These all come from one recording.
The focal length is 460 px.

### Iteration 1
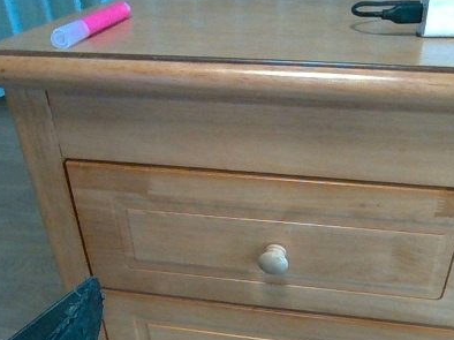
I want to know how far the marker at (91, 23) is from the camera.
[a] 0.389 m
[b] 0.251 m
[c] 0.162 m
a
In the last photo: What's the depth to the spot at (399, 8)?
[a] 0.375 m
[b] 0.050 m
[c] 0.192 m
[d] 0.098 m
a

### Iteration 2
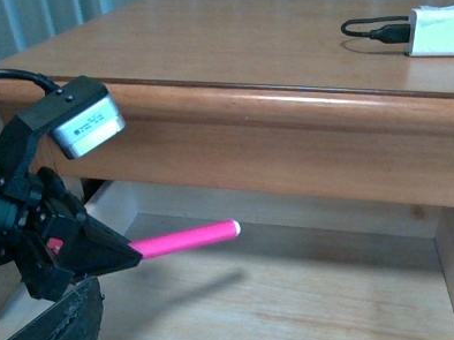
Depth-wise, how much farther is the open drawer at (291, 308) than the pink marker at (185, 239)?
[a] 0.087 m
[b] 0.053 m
b
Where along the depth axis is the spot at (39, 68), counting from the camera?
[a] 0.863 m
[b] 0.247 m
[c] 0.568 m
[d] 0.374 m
d
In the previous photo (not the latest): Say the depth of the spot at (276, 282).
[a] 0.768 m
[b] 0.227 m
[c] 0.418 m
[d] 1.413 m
c
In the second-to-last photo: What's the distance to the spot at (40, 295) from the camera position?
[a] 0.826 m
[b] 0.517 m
a
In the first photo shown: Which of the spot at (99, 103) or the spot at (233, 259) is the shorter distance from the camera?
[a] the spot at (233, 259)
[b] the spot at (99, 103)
b
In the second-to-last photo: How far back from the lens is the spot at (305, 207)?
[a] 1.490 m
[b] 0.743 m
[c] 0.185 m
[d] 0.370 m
d
